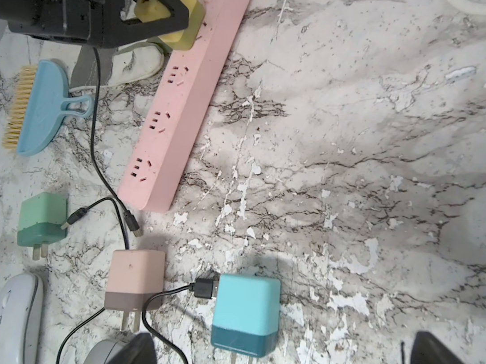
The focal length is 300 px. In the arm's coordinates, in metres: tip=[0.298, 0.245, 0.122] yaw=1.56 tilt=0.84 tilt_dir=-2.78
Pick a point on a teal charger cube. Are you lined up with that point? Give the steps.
Teal charger cube: at (246, 309)
Where the gripper would land if lowered vertically: (342, 317)
Gap right in the picture: about -0.058 m
Gap up in the picture: about 0.004 m
Picture right, in the arm's axes = (cos(yaw), sin(yaw)) = (cos(1.56), sin(1.56)) = (0.011, 1.000)
Picture up, in the arm's axes = (-sin(yaw), cos(yaw)) = (-1.000, 0.011)
Move = gap right * picture right + gap up * picture up = -0.058 * (0.011, 1.000) + 0.004 * (-1.000, 0.011) = (-0.005, -0.058) m
New position = tip + move = (0.298, 0.245) + (-0.005, -0.058) = (0.293, 0.187) m
Distance to move = sqrt((-0.005)^2 + (-0.058)^2) = 0.058 m
Lined up (within 0.02 m)? 0.058 >= 0.02, so no
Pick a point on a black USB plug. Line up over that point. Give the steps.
Black USB plug: at (203, 289)
Where the gripper would land if lowered vertically: (342, 317)
Gap right in the picture: about -0.103 m
Gap up in the picture: about 0.015 m
Picture right, in the arm's axes = (cos(yaw), sin(yaw)) = (cos(1.56), sin(1.56)) = (0.011, 1.000)
Picture up, in the arm's axes = (-sin(yaw), cos(yaw)) = (-1.000, 0.011)
Move = gap right * picture right + gap up * picture up = -0.103 * (0.011, 1.000) + 0.015 * (-1.000, 0.011) = (-0.016, -0.103) m
New position = tip + move = (0.298, 0.245) + (-0.016, -0.103) = (0.282, 0.142) m
Distance to move = sqrt((-0.016)^2 + (-0.103)^2) = 0.104 m
Lined up already (within 0.02 m)? 0.104 >= 0.02, so no
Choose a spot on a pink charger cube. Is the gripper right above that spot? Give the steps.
Pink charger cube: at (133, 281)
Where the gripper would land if lowered vertically: (342, 317)
Gap right in the picture: about -0.158 m
Gap up in the picture: about 0.019 m
Picture right, in the arm's axes = (cos(yaw), sin(yaw)) = (cos(1.56), sin(1.56)) = (0.011, 1.000)
Picture up, in the arm's axes = (-sin(yaw), cos(yaw)) = (-1.000, 0.011)
Move = gap right * picture right + gap up * picture up = -0.158 * (0.011, 1.000) + 0.019 * (-1.000, 0.011) = (-0.021, -0.158) m
New position = tip + move = (0.298, 0.245) + (-0.021, -0.158) = (0.277, 0.087) m
Distance to move = sqrt((-0.021)^2 + (-0.158)^2) = 0.159 m
Lined up (within 0.02 m)? 0.159 >= 0.02, so no
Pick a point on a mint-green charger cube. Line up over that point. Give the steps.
Mint-green charger cube: at (43, 219)
Where the gripper would land if lowered vertically: (342, 317)
Gap right in the picture: about -0.291 m
Gap up in the picture: about 0.074 m
Picture right, in the arm's axes = (cos(yaw), sin(yaw)) = (cos(1.56), sin(1.56)) = (0.011, 1.000)
Picture up, in the arm's axes = (-sin(yaw), cos(yaw)) = (-1.000, 0.011)
Move = gap right * picture right + gap up * picture up = -0.291 * (0.011, 1.000) + 0.074 * (-1.000, 0.011) = (-0.077, -0.290) m
New position = tip + move = (0.298, 0.245) + (-0.077, -0.290) = (0.221, -0.045) m
Distance to move = sqrt((-0.077)^2 + (-0.290)^2) = 0.300 m
Lined up already (within 0.02 m)? 0.300 >= 0.02, so no
